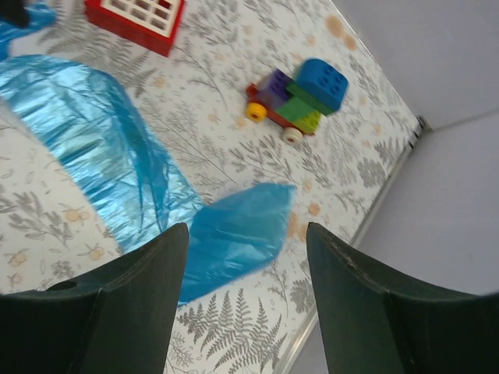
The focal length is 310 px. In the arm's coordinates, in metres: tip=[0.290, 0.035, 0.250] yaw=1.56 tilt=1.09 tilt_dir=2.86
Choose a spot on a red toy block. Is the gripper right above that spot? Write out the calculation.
Red toy block: at (148, 22)
Where the gripper would land: (156, 234)
Error right in the picture: about -0.029 m
Error up in the picture: about 0.239 m
Picture right, in the arm's axes = (cos(yaw), sin(yaw)) = (cos(1.56), sin(1.56)) = (0.011, 1.000)
Picture up, in the arm's axes = (-sin(yaw), cos(yaw)) = (-1.000, 0.011)
Move = error right * picture right + error up * picture up = -0.029 * (0.011, 1.000) + 0.239 * (-1.000, 0.011) = (-0.239, -0.026) m
Goal = tip + move = (0.290, 0.035) + (-0.239, -0.026) = (0.051, 0.009) m
Length of the move = sqrt((-0.239)^2 + (-0.026)^2) = 0.240 m
Lined up (within 0.02 m)? 0.240 >= 0.02, so no
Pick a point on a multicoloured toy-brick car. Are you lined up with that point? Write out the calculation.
Multicoloured toy-brick car: at (295, 103)
Where the gripper would land: (156, 234)
Error right in the picture: about 0.145 m
Error up in the picture: about 0.162 m
Picture right, in the arm's axes = (cos(yaw), sin(yaw)) = (cos(1.56), sin(1.56)) = (0.011, 1.000)
Picture up, in the arm's axes = (-sin(yaw), cos(yaw)) = (-1.000, 0.011)
Move = error right * picture right + error up * picture up = 0.145 * (0.011, 1.000) + 0.162 * (-1.000, 0.011) = (-0.160, 0.147) m
Goal = tip + move = (0.290, 0.035) + (-0.160, 0.147) = (0.130, 0.182) m
Length of the move = sqrt((-0.160)^2 + 0.147^2) = 0.217 m
Lined up (within 0.02 m)? 0.217 >= 0.02, so no
